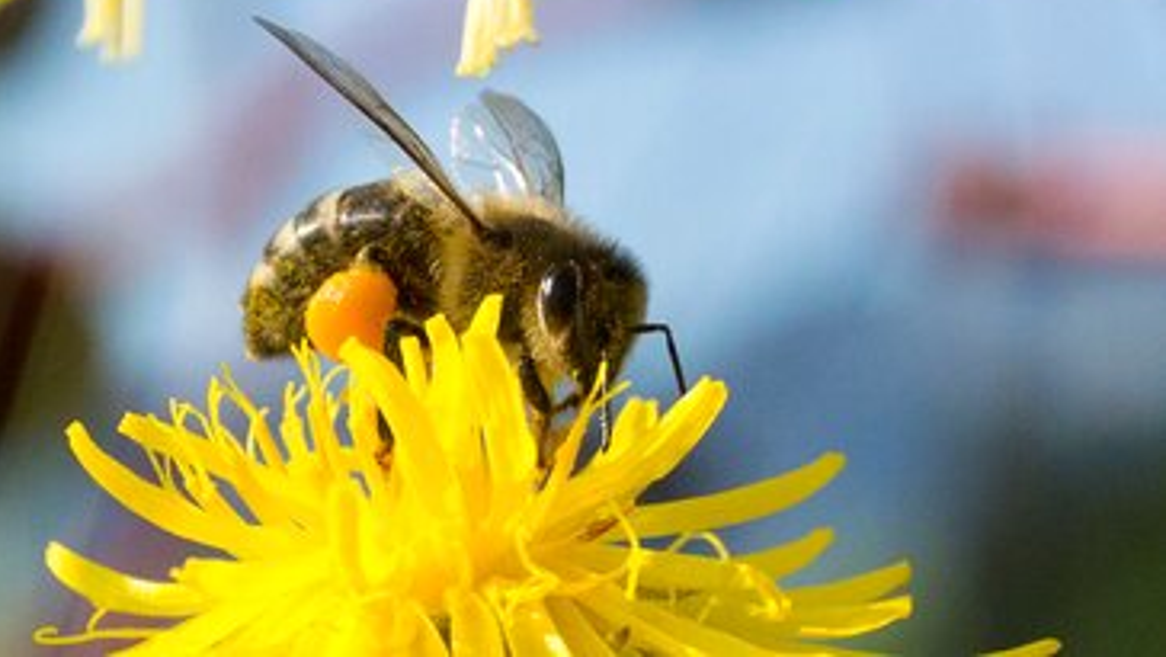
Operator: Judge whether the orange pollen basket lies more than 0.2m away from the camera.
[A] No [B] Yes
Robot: A
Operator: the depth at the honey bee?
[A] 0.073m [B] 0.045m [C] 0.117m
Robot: C
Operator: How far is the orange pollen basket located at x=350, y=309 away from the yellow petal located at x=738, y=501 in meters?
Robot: 0.014m
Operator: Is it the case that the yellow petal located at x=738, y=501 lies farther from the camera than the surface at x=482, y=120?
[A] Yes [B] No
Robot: B
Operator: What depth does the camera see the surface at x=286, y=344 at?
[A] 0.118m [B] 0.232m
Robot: A
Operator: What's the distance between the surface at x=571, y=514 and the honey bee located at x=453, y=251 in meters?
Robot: 0.011m
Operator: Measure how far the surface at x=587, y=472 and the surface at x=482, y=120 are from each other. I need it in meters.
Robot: 0.026m
